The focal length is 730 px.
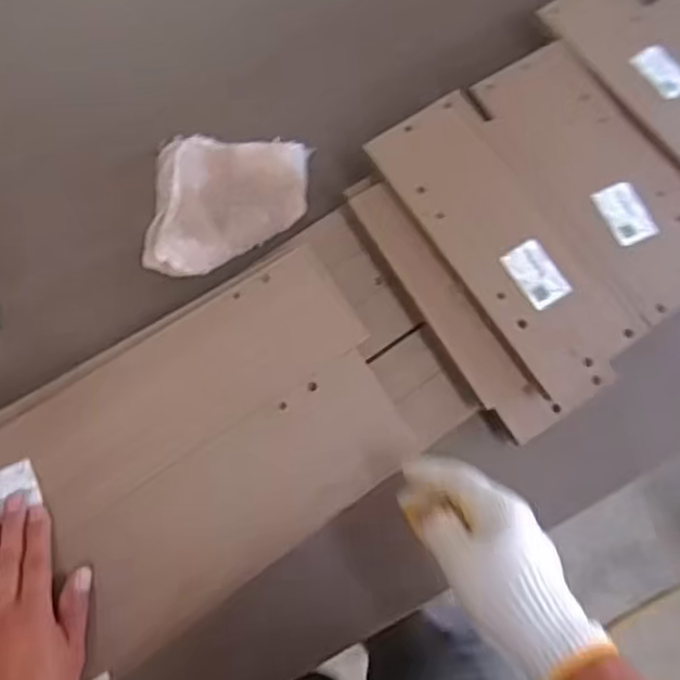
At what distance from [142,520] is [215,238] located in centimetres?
26.7

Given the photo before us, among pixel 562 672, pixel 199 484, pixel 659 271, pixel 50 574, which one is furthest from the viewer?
pixel 659 271

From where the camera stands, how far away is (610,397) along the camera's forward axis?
0.74 metres

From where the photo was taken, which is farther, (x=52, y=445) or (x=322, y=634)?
(x=322, y=634)

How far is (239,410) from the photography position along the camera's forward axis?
0.67 metres

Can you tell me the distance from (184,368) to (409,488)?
224 mm

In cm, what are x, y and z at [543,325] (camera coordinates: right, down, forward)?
(18.8, -1.7, 70.9)

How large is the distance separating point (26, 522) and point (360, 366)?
312 millimetres

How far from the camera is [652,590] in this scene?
1430 mm

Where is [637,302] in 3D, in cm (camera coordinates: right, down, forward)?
(28.0, -4.1, 72.8)

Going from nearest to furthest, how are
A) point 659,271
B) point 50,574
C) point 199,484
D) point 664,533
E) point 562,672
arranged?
point 562,672 < point 50,574 < point 199,484 < point 659,271 < point 664,533

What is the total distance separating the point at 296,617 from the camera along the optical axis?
27.55 inches

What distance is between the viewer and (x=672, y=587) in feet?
4.70

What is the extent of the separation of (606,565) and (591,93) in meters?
0.90

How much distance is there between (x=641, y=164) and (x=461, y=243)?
22.1 cm

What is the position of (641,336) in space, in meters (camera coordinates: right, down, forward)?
(0.278, -0.008, 0.716)

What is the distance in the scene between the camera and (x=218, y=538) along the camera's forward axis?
66.8 cm

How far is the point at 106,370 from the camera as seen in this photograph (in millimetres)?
657

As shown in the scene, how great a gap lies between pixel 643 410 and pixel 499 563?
0.34 meters

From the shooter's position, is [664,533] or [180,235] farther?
[664,533]

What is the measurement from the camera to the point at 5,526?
612 mm

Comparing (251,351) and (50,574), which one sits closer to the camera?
(50,574)

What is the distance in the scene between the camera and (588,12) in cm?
78.0
